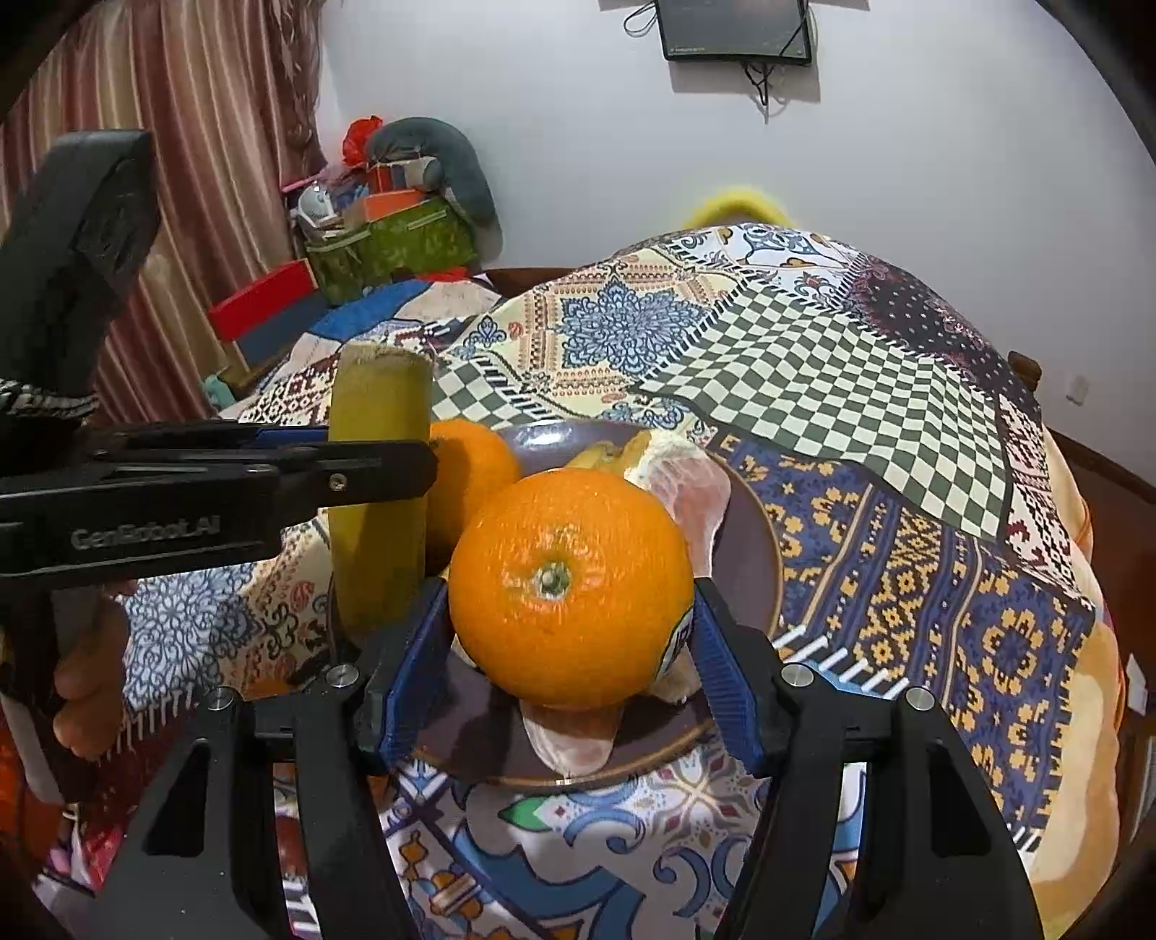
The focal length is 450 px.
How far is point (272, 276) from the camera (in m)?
0.83
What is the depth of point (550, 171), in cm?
121.3
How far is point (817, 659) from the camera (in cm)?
13.5
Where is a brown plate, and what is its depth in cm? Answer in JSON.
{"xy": [475, 739], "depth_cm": 12.7}
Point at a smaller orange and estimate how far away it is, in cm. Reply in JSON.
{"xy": [475, 461], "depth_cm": 17.9}
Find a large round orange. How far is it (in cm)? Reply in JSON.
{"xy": [571, 582], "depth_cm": 9.1}
